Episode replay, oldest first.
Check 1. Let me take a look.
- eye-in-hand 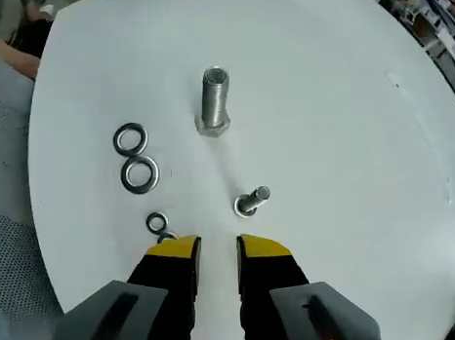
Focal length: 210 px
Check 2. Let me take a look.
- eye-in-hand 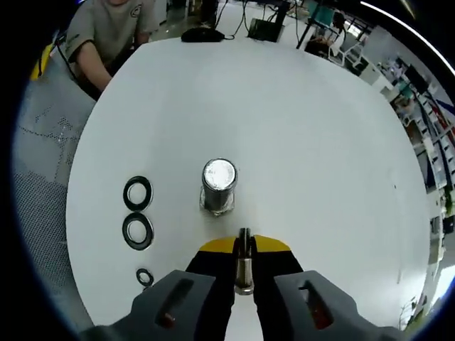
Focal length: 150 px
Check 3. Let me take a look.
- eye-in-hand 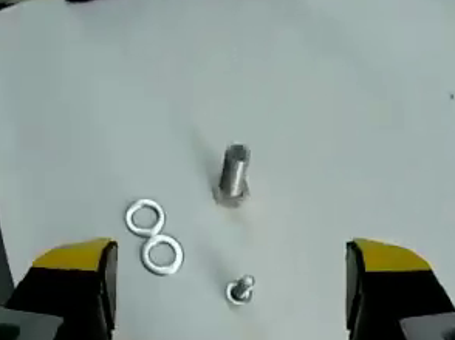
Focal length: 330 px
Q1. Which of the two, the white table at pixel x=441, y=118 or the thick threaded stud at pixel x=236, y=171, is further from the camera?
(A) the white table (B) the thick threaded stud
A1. (A)

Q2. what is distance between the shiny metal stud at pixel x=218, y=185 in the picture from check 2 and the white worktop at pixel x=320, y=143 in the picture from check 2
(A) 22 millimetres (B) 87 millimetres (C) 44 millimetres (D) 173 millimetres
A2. (D)

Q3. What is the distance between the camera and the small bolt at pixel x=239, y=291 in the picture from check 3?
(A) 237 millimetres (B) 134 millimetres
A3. (A)

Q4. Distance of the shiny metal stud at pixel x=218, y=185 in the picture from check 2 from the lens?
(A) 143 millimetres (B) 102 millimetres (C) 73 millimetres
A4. (C)

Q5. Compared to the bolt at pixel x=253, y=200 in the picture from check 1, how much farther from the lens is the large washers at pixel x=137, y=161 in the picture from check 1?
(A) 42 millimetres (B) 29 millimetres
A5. (A)

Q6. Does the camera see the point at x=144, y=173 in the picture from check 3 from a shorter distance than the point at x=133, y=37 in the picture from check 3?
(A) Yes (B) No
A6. (A)

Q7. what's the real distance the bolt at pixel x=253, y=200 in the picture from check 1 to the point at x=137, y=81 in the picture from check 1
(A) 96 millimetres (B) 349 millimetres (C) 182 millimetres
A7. (C)

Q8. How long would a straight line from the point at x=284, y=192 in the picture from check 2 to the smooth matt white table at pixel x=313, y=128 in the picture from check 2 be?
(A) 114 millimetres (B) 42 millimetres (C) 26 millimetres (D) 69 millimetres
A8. (A)

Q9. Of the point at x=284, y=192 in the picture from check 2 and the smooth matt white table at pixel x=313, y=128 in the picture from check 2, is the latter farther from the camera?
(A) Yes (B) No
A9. (A)

